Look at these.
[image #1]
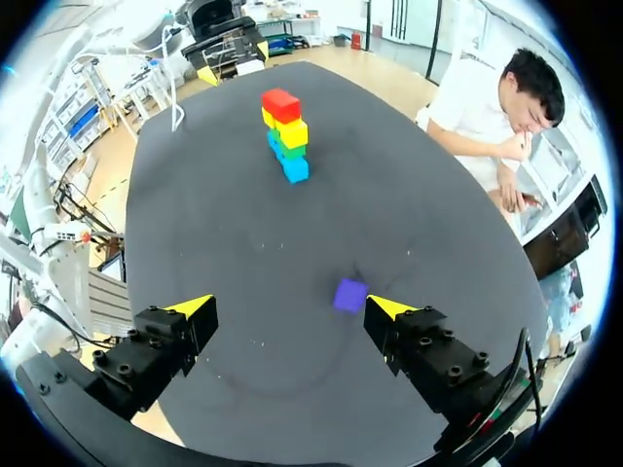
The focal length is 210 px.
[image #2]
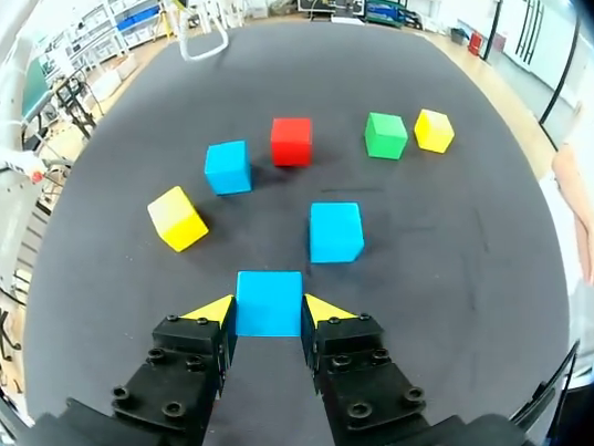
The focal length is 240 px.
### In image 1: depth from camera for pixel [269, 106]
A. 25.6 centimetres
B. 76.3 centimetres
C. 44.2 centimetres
A

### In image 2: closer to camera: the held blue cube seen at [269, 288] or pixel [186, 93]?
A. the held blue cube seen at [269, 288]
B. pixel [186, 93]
A

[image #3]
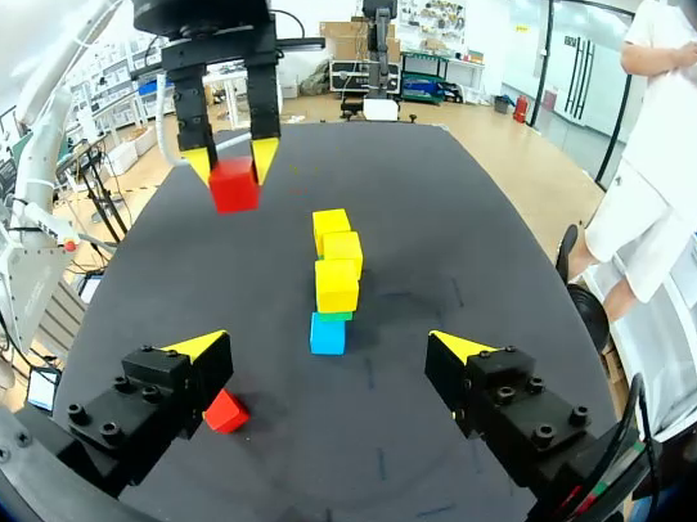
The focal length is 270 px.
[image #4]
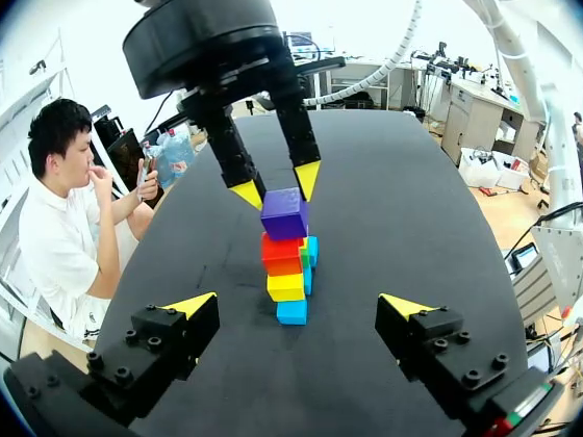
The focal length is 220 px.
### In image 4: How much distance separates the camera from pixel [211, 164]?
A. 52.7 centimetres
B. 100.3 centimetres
A

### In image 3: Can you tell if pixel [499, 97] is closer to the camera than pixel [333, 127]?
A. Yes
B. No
B

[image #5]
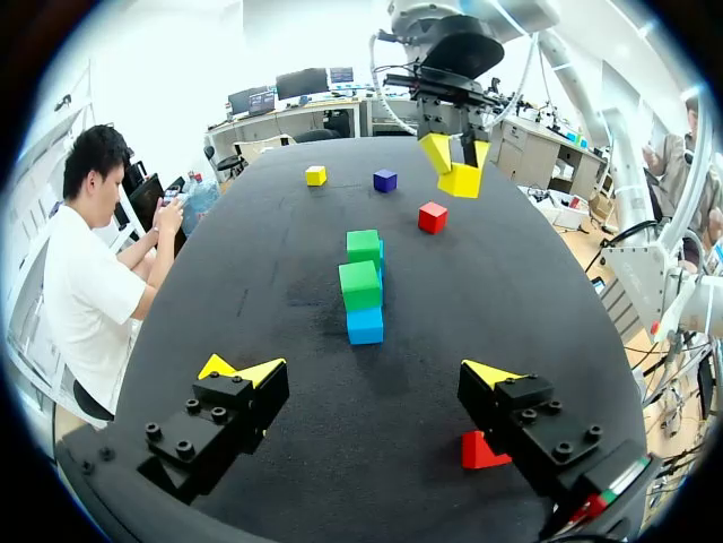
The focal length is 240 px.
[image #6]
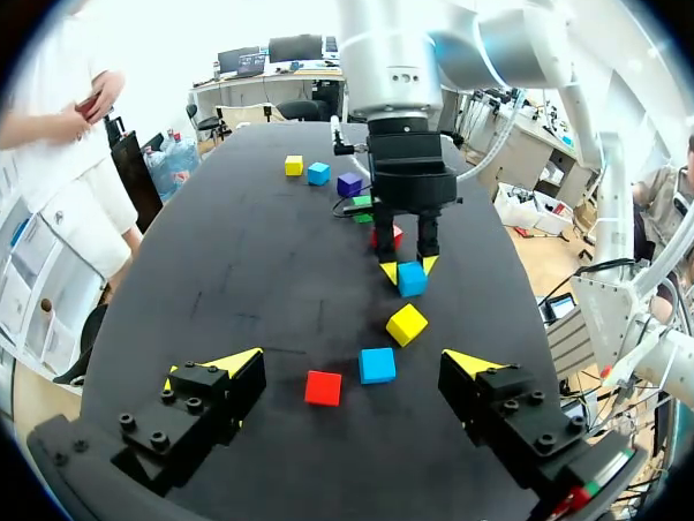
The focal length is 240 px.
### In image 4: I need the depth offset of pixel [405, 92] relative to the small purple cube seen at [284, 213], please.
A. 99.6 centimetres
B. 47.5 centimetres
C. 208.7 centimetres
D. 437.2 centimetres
C

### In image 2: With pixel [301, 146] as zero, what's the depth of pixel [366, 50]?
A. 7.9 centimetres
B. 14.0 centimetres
B

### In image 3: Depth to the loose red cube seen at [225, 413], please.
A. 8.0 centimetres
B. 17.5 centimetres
B

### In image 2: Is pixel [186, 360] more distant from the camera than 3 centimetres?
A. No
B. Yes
B

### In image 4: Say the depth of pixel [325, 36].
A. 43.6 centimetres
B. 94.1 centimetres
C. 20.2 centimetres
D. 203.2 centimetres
D

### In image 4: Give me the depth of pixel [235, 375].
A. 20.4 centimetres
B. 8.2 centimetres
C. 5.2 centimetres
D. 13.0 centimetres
A

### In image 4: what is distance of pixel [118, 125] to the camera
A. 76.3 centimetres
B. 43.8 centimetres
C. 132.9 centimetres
C

